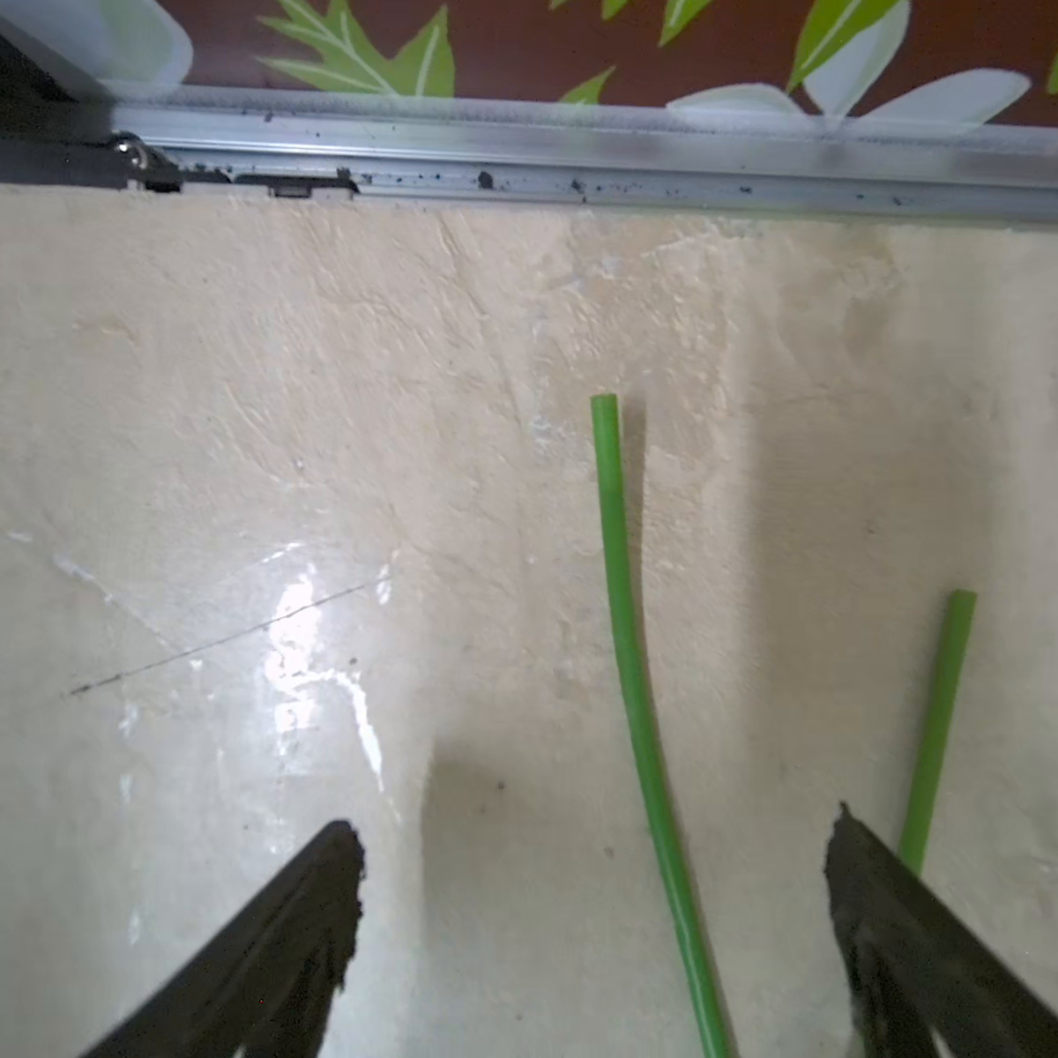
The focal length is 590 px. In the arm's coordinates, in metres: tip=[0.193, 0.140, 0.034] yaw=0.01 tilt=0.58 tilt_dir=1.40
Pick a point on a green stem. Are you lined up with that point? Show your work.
Green stem: pixel (604, 406)
Where the gripper would land: (587, 797)
Gap right in the picture ≈ 0.004 m
Gap up in the picture ≈ 0.076 m
Picture right, in the arm's axes = (cos(yaw), sin(yaw)) = (cos(0.01), sin(0.01)) = (1.000, 0.010)
Picture up, in the arm's axes = (-sin(yaw), cos(yaw)) = (-0.010, 1.000)
Move = gap right * picture right + gap up * picture up = 0.004 * (1.000, 0.010) + 0.076 * (-0.010, 1.000) = (0.003, 0.076) m
New position = tip + move = (0.193, 0.140) + (0.003, 0.076) = (0.196, 0.216) m
Distance to move = sqrt(0.003^2 + 0.076^2) = 0.076 m
Lined up (within 0.02 m)? 0.076 >= 0.02, so no
